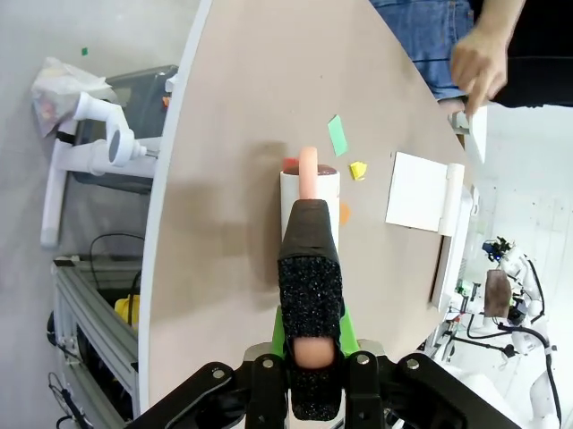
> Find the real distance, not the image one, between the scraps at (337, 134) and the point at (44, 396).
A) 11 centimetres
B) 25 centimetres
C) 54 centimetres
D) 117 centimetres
D
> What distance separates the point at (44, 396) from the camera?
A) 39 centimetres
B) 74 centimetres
B
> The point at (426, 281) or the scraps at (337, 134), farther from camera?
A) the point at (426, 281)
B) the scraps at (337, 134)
A
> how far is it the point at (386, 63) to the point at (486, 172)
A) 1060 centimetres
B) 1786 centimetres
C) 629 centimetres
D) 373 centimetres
D
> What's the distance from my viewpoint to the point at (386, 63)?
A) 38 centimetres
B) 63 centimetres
A
